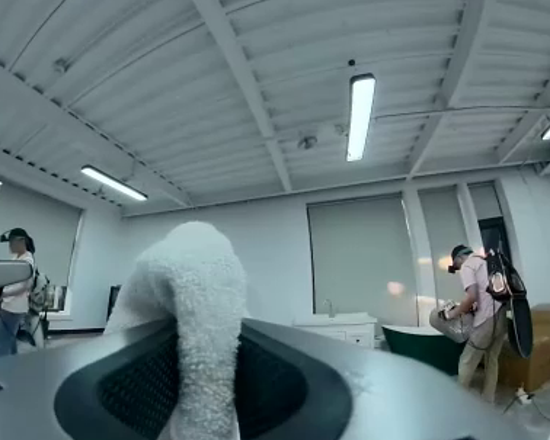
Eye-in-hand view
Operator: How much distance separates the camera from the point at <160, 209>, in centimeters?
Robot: About 412.1 cm.
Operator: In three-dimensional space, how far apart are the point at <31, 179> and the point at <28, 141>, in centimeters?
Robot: That's roughly 98.7 cm.
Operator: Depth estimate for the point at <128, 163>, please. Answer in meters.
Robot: Its depth is about 2.505 m.
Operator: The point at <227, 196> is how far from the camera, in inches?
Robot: Roughly 151.7 in from the viewpoint.
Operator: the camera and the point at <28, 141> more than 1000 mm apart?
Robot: yep
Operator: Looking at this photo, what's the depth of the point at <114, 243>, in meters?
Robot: It's 4.048 m away.
